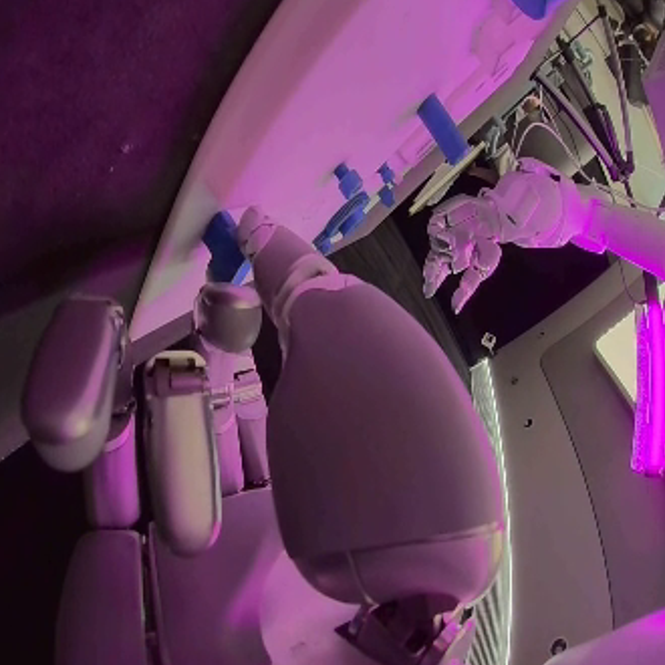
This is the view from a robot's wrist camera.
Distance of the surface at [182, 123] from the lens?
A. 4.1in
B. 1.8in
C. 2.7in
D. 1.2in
C. 2.7in
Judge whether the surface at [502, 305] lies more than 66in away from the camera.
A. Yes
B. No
A. Yes
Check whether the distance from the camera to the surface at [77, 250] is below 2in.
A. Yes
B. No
B. No
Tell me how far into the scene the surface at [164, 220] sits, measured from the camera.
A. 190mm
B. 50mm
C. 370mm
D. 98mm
D. 98mm
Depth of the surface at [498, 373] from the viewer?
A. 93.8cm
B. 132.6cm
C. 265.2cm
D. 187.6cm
C. 265.2cm
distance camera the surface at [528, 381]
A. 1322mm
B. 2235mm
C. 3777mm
B. 2235mm
